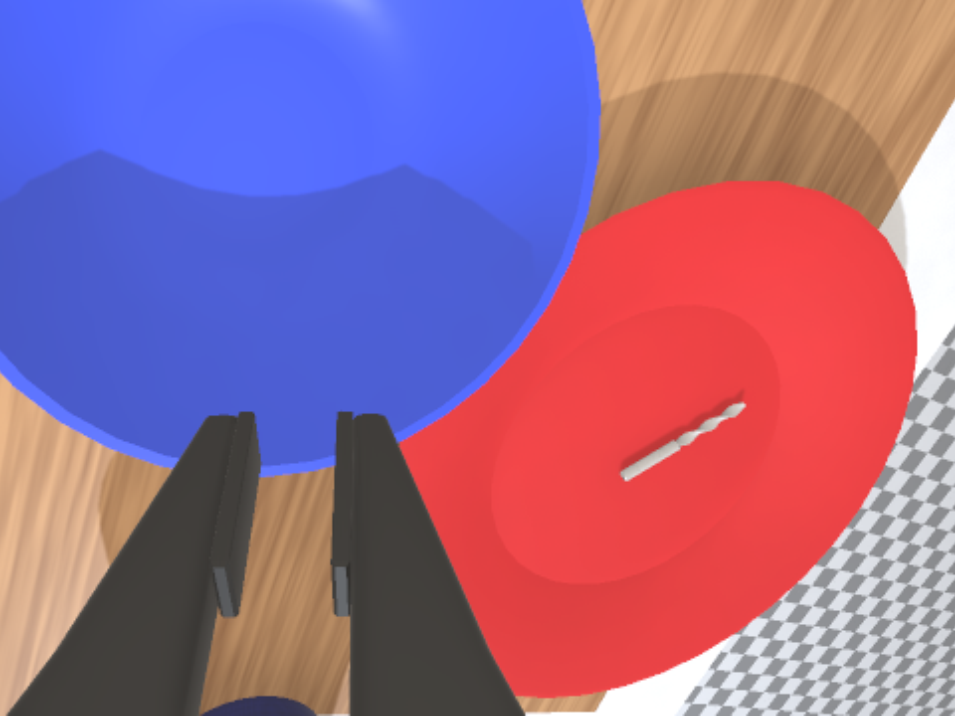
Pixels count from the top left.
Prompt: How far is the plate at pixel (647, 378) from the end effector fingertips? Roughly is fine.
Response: ~19 cm

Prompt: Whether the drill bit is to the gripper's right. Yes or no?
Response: Yes

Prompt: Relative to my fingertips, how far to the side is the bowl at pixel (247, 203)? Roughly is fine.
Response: Left by 2 cm

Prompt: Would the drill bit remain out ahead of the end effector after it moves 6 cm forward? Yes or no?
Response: Yes

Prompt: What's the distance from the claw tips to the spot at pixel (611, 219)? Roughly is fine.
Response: ~14 cm

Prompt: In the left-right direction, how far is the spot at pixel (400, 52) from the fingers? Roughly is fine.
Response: Right by 2 cm

